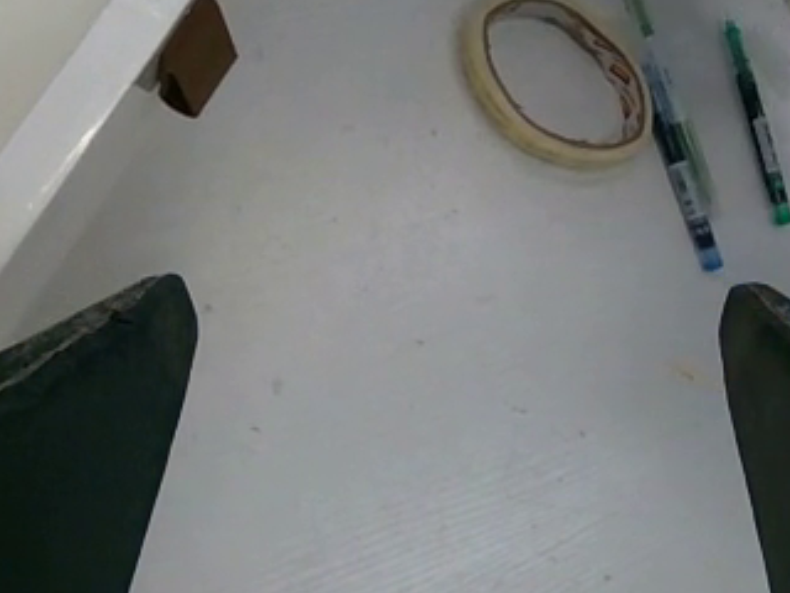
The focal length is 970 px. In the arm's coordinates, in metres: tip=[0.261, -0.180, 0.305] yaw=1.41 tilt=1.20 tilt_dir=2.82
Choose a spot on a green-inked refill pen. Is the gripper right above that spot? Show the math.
Green-inked refill pen: pixel (771, 176)
Going straight down, the gripper lands at: (230, 408)
Error right in the picture: about 0.271 m
Error up in the picture: about 0.127 m
Picture right, in the arm's axes = (cos(yaw), sin(yaw)) = (cos(1.41), sin(1.41)) = (0.160, 0.987)
Picture up, in the arm's axes = (-sin(yaw), cos(yaw)) = (-0.987, 0.160)
Move = error right * picture right + error up * picture up = 0.271 * (0.160, 0.987) + 0.127 * (-0.987, 0.160) = (-0.082, 0.288) m
Target = tip + move = (0.261, -0.180) + (-0.082, 0.288) = (0.179, 0.108) m
Distance to move = sqrt((-0.082)^2 + 0.288^2) = 0.299 m
Lined up (within 0.02 m)? 0.299 >= 0.02, so no
